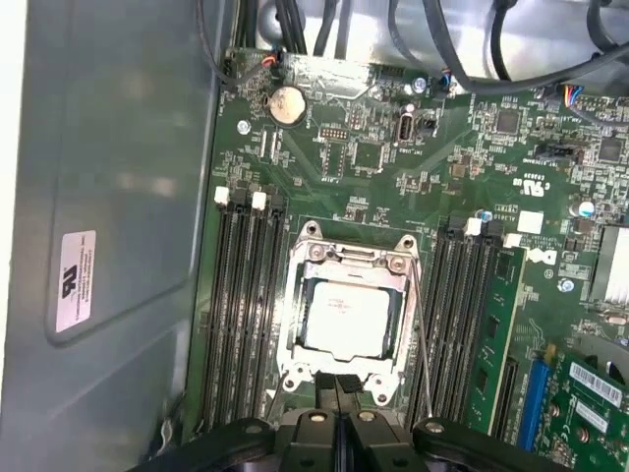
Query: Need depth of point (341,40) from the camera. [inches] Leave out the unit.
Result: 9.1
Query: please estimate depth for the cpu @ (344,320)
[inches] Leave out the unit.
Result: 8.8
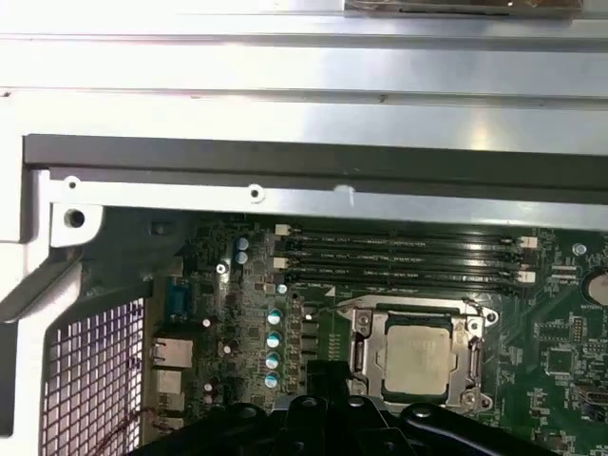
Query: Need depth of point (262,105) from the camera. [inches] Leave out the unit.
Result: 10.6
Query: please estimate depth for the socket @ (418,354)
[inches] Leave out the unit.
Result: 9.4
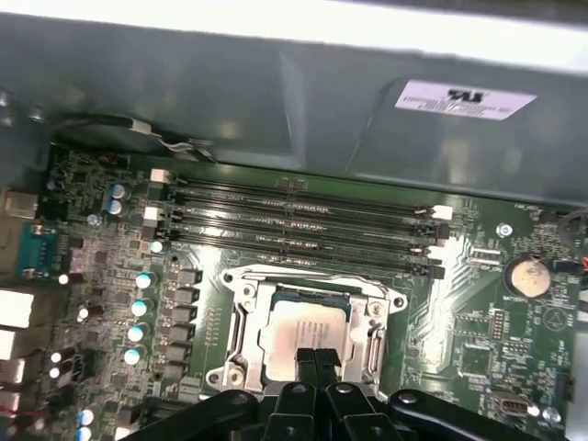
Query: Need depth of point (466,400) from the camera. [inches] Leave out the unit.
Result: 7.7
Query: please estimate depth for point (561,252)
[inches] Leave out the unit.
Result: 7.8
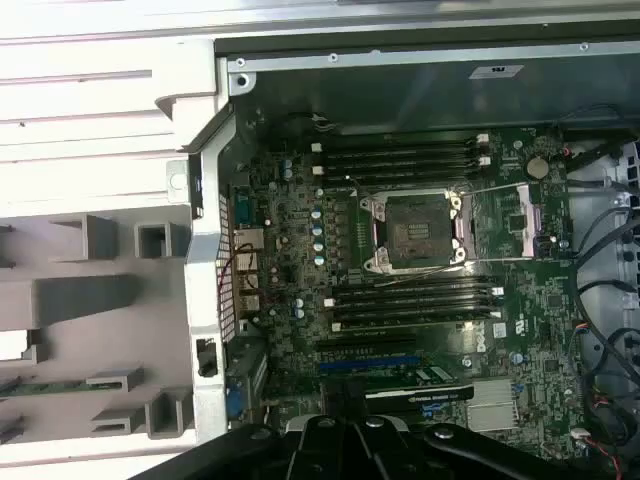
Query: Need depth of the socket @ (415,230) from the camera. [inches] Leave out the unit.
Result: 14.1
Query: please estimate depth for point (190,76)
[inches] Leave out the unit.
Result: 8.2
